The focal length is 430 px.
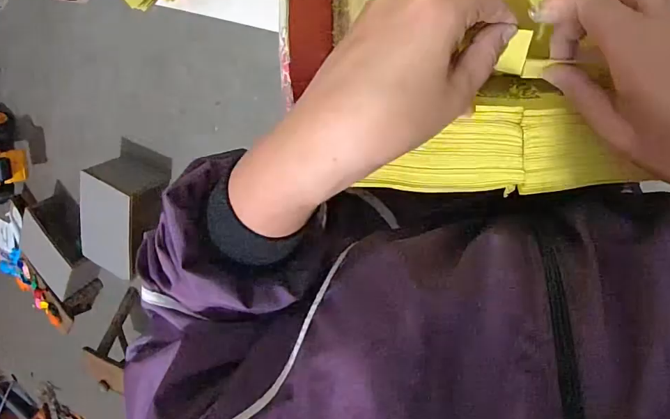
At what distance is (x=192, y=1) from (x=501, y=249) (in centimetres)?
38.1

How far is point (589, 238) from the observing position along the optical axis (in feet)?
0.725

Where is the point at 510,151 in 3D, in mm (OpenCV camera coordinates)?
(107, -34, 245)

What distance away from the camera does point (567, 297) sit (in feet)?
0.622

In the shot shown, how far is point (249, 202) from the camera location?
8.60 inches

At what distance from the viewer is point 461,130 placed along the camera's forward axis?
24.7cm

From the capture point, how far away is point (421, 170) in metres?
0.262

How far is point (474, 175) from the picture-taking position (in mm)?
257

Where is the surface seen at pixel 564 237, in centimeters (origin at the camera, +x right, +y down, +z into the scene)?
(13.4, 2.1, 22.9)

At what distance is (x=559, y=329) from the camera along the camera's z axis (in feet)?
0.580

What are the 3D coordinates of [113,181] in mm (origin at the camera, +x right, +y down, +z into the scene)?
(-587, -42, 1011)

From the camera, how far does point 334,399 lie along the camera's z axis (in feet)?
0.615

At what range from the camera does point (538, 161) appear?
24.3 centimetres
